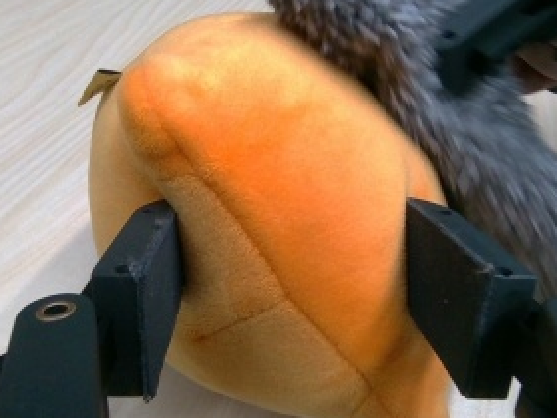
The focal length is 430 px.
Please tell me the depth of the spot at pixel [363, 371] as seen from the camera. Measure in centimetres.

9.2 cm

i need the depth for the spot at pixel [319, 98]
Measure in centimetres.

8.7 cm

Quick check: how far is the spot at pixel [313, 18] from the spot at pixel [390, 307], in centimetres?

7.6 cm

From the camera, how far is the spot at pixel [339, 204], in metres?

0.086 m

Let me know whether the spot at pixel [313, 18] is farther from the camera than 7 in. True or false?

false

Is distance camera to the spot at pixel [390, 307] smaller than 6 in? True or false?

true

